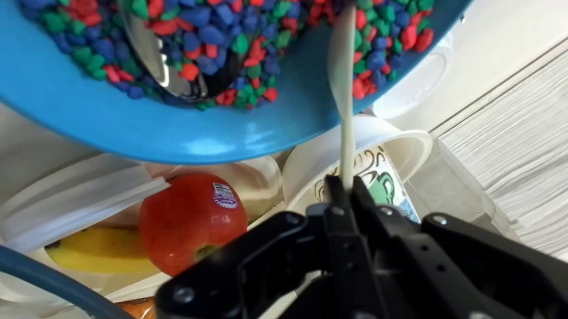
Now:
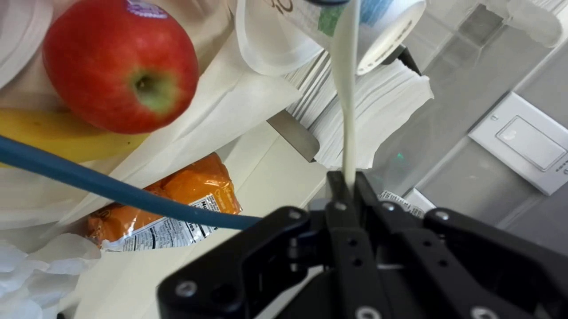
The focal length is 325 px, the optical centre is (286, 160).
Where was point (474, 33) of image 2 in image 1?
hidden
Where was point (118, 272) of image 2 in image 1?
out of view
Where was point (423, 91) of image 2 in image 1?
hidden
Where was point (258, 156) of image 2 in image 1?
hidden
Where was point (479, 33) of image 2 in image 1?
hidden
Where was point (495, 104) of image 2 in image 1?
hidden
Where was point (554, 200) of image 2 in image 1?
out of view
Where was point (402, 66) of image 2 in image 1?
hidden
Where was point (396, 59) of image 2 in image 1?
hidden
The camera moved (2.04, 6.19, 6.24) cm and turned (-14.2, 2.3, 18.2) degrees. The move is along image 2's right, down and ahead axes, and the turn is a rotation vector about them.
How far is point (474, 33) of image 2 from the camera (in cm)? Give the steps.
Match in image 1: hidden, so can't triangulate
Estimated depth: about 40.0 cm
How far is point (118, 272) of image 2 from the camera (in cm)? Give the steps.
Match in image 1: out of view, so can't triangulate
Estimated depth: about 47.8 cm
